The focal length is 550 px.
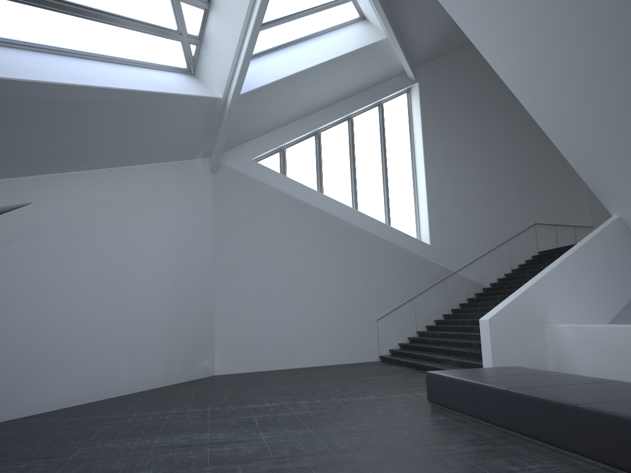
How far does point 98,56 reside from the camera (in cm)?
1077

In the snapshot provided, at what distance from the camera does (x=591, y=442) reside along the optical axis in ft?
15.3

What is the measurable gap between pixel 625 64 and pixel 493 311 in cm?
498

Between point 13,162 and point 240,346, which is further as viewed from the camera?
point 240,346

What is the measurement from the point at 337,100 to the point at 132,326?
9.84 meters

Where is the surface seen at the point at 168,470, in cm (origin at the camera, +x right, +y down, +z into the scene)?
(-145, 231, 538)

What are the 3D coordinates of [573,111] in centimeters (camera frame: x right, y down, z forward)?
(543, -263, 1151)

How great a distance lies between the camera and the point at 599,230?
13534 millimetres

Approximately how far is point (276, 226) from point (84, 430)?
9230 millimetres

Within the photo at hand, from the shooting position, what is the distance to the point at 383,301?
17415mm

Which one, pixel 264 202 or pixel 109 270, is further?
pixel 264 202

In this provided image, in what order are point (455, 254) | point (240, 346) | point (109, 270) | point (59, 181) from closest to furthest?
point (59, 181)
point (109, 270)
point (240, 346)
point (455, 254)

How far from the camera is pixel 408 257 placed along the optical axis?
18.1 metres

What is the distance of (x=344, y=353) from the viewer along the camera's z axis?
16.5 meters

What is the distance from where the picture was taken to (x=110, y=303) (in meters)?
11.2

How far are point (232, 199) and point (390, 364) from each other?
652 centimetres

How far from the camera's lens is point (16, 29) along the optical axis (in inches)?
352

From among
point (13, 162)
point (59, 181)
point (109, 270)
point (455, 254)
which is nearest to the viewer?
point (13, 162)

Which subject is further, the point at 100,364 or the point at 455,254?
the point at 455,254

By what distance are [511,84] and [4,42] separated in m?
10.0

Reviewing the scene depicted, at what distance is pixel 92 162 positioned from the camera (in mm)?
11097

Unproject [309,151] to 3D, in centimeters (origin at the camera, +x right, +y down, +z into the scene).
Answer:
(-19, -275, 1771)

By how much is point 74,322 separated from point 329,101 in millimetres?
10504
